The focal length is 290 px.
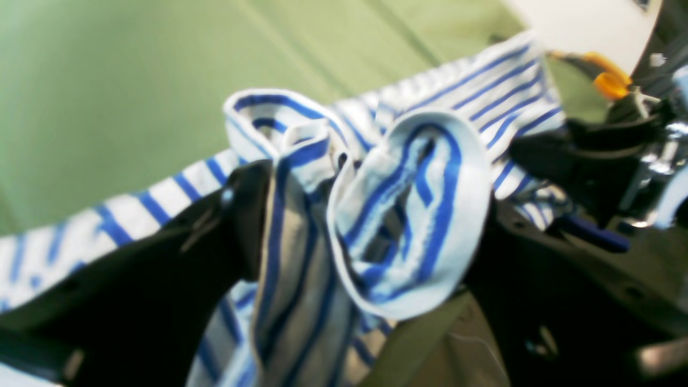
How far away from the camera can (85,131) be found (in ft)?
0.593

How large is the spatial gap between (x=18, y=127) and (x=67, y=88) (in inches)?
1.45

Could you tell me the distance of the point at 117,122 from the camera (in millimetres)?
188

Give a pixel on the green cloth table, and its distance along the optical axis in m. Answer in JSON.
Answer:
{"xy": [108, 81], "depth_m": 0.198}

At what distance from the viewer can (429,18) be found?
0.314 metres

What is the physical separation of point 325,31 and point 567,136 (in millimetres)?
223

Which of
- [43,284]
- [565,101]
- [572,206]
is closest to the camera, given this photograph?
[43,284]

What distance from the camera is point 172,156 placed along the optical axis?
0.189m

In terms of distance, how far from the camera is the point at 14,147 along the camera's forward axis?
16.8 cm

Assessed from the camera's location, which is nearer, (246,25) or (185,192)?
(185,192)

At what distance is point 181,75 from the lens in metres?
0.213

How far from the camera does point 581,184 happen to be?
8.59 inches

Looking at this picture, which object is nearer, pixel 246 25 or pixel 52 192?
pixel 52 192

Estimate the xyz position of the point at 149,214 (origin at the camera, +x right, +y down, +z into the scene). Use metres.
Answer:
(-0.117, 0.011, 0.170)

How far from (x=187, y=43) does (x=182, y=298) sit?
0.743ft

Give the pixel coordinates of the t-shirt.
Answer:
[424,177]

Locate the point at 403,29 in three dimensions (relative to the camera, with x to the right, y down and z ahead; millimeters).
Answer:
(55, -171, 298)

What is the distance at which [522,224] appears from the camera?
0.248ft

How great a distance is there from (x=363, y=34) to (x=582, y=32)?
1.042ft
